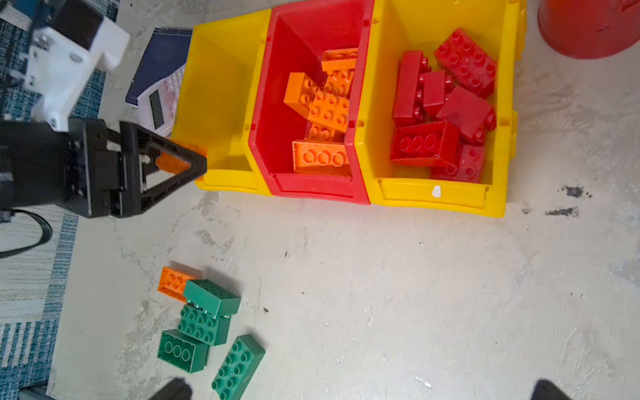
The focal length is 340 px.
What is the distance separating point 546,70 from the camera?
0.291 meters

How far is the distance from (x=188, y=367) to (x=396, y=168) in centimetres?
32.9

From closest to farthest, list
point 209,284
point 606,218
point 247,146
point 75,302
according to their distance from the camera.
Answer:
point 606,218
point 247,146
point 209,284
point 75,302

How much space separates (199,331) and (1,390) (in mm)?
468

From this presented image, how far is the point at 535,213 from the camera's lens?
0.276 meters

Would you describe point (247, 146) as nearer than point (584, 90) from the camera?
No

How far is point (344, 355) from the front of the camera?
0.347 meters

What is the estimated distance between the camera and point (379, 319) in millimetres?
334

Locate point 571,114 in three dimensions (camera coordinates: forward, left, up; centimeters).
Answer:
(27.4, -21.7, 6.9)

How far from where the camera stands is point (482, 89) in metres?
0.298

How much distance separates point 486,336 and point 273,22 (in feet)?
1.166

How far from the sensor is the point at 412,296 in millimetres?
320

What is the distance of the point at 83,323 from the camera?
59.8cm

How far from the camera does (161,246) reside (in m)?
0.531

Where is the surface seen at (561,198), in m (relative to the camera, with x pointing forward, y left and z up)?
(0.267, -0.203, 0.001)

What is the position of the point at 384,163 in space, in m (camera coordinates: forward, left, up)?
(0.323, -0.063, 0.032)

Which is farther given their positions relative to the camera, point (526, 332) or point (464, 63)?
point (464, 63)

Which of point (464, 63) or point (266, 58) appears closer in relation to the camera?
point (464, 63)

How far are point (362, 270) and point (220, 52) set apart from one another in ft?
1.051

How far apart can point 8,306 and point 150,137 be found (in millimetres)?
576

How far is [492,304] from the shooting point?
282mm

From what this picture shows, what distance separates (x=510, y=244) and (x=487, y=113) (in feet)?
0.355

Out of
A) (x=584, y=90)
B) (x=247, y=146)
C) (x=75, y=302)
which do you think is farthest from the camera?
(x=75, y=302)
